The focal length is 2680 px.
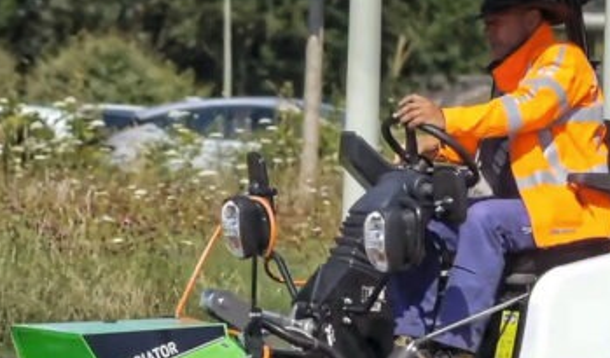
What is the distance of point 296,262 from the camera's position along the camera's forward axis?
14634mm

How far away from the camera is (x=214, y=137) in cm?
1975

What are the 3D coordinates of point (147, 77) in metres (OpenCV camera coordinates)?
(-2.48, -1.60, 42.44)

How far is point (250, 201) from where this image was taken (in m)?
9.11

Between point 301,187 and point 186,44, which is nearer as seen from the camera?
point 301,187

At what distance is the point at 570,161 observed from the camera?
364 inches

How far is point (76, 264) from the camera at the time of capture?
13.5 m

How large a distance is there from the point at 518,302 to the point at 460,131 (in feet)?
2.00

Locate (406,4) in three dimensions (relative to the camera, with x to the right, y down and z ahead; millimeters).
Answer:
(2121, -3655, 56220)

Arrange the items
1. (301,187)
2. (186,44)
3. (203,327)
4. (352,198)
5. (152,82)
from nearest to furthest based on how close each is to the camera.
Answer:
(203,327)
(352,198)
(301,187)
(152,82)
(186,44)

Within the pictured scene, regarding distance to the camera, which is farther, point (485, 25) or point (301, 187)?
point (301, 187)

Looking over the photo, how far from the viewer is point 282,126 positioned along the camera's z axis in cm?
2074

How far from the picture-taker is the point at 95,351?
28.2 feet

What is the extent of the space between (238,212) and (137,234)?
5.92 m

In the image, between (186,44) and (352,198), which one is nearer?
(352,198)

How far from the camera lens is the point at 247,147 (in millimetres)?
19811

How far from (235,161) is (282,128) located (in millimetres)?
1683

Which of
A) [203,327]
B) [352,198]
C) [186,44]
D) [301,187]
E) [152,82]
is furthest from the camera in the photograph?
[186,44]

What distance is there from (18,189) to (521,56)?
731 centimetres

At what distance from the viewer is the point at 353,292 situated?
898 centimetres

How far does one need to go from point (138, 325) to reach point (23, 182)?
7922 mm

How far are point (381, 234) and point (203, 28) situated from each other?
58.8 metres

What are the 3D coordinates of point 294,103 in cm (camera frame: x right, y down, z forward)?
(-9, -62, 2210)
